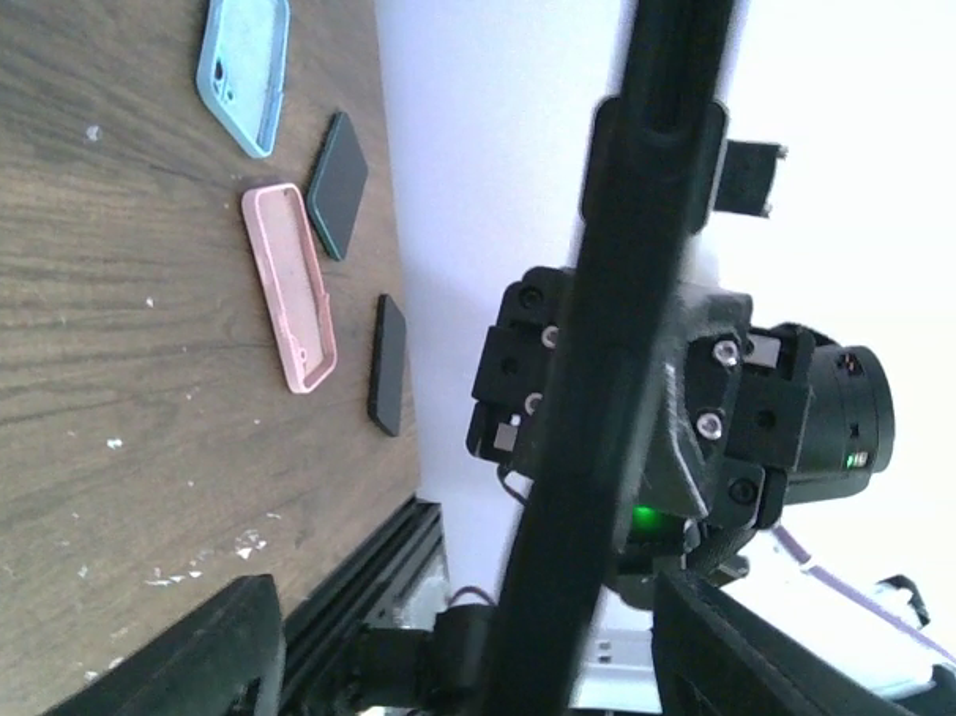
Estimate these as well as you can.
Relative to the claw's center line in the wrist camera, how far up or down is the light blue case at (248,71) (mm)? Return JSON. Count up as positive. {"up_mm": 90}
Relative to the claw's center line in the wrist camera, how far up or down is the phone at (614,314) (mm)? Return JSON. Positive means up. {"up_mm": 49}
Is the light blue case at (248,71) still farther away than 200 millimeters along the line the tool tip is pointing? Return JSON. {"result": true}
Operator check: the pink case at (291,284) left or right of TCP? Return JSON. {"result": "left"}
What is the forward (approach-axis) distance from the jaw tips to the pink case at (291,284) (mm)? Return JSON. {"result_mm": 395}
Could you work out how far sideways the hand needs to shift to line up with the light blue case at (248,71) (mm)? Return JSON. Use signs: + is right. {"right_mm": -152}
